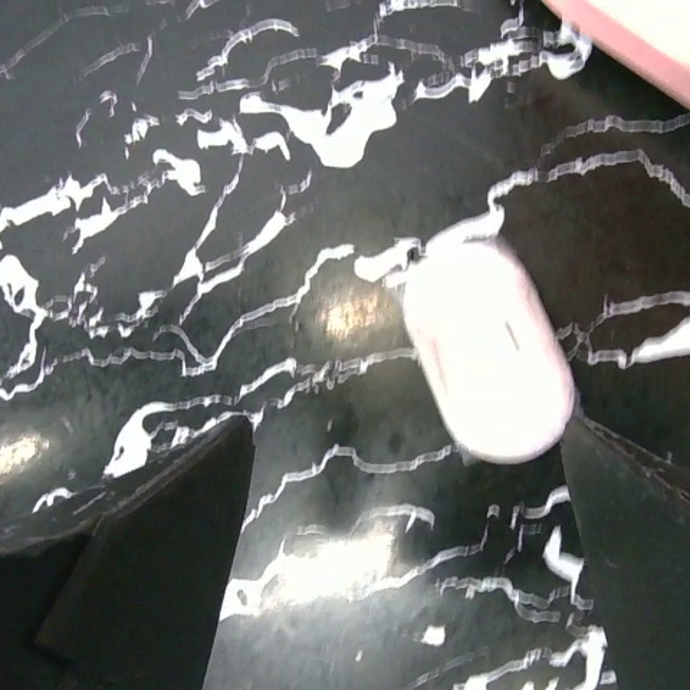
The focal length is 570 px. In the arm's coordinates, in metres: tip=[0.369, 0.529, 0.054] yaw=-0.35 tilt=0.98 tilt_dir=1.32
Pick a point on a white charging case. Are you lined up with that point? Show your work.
White charging case: pixel (495, 365)
Spot straight below the gripper: (419, 421)
Offset right in the picture ≈ 0.025 m
Offset up in the picture ≈ 0.017 m
Picture right, in the arm's axes = (cos(yaw), sin(yaw)) = (cos(-0.35), sin(-0.35)) = (0.939, -0.343)
Picture up, in the arm's axes = (-sin(yaw), cos(yaw)) = (0.343, 0.939)
Move = offset right × picture right + offset up × picture up = 0.025 × (0.939, -0.343) + 0.017 × (0.343, 0.939) = (0.029, 0.007) m
Target = tip + move = (0.369, 0.529) + (0.029, 0.007) = (0.398, 0.536) m
Distance to move = √(0.029² + 0.007²) = 0.030 m
Lined up (within 0.02 m)? 0.030 ≥ 0.02, so no
